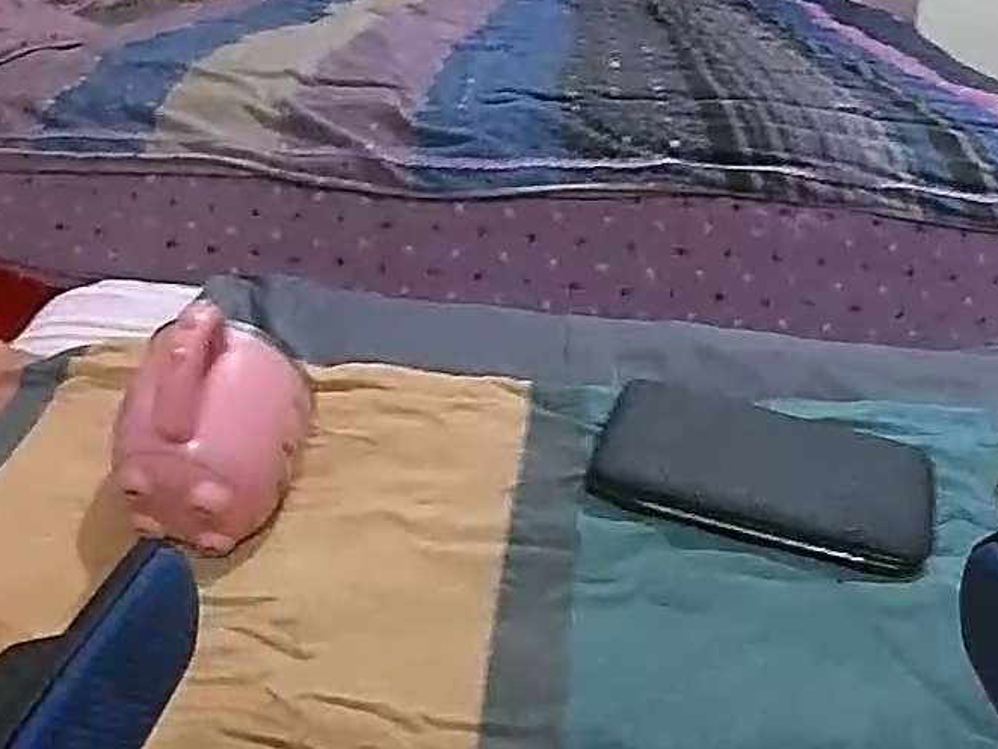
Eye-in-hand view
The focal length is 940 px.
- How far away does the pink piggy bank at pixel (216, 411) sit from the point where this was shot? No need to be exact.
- 33 centimeters
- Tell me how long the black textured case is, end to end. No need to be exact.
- 15 centimeters
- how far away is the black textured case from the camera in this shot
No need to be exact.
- 39 centimeters
